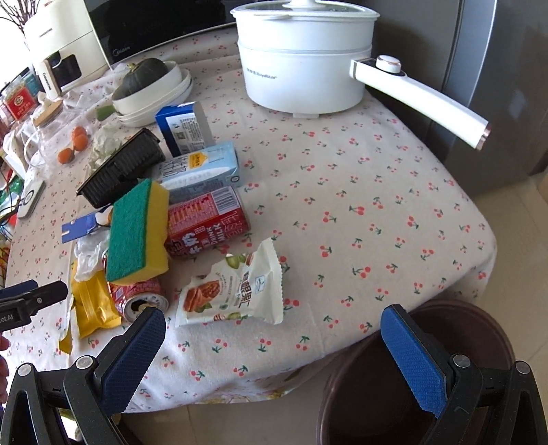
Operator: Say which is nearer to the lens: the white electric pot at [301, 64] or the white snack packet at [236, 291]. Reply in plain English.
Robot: The white snack packet.
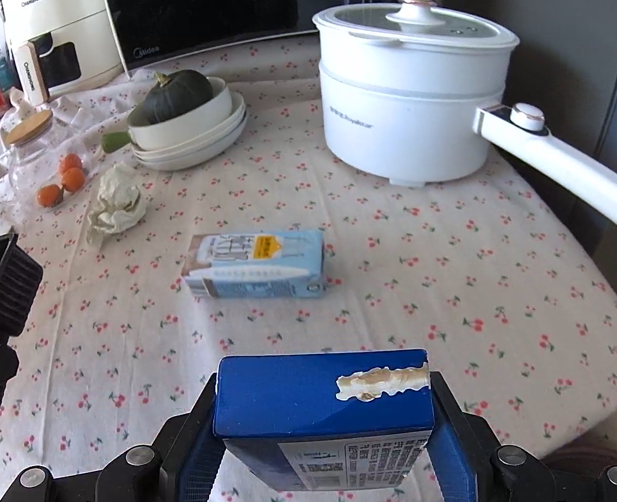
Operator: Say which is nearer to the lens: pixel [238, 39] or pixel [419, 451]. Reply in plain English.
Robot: Pixel [419, 451].
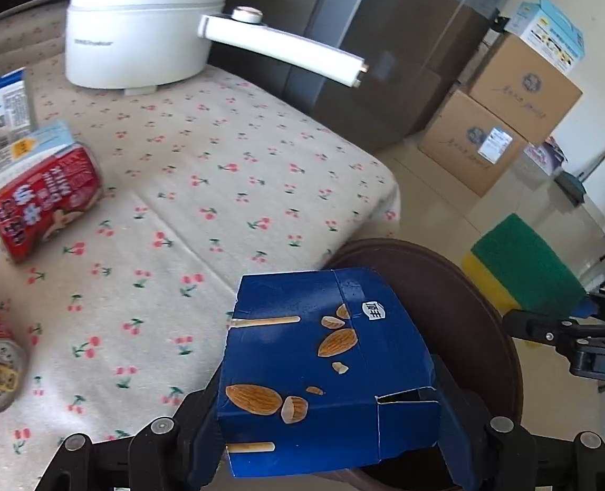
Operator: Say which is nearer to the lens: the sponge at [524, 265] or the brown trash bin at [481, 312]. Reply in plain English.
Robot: The sponge.
